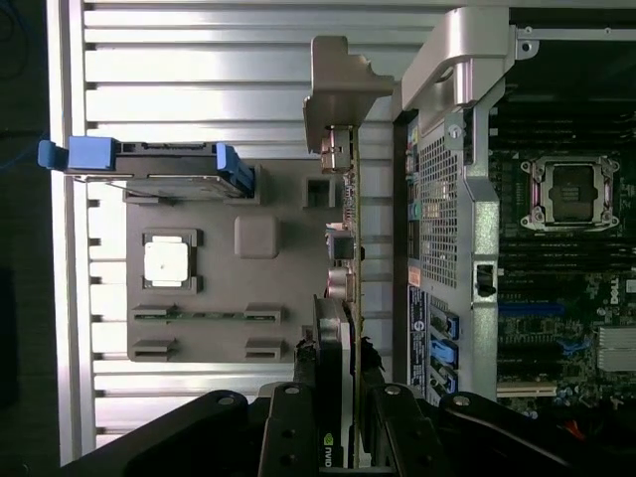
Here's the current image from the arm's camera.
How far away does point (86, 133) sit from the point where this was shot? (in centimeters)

Approx. 40.3 cm.

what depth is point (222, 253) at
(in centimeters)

Approx. 40.1 cm.

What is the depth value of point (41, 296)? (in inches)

Approx. 51.0 in.

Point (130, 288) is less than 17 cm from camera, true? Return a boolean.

False

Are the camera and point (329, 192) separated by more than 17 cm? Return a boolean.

True

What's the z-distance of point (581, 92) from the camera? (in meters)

Approx. 0.362 m.

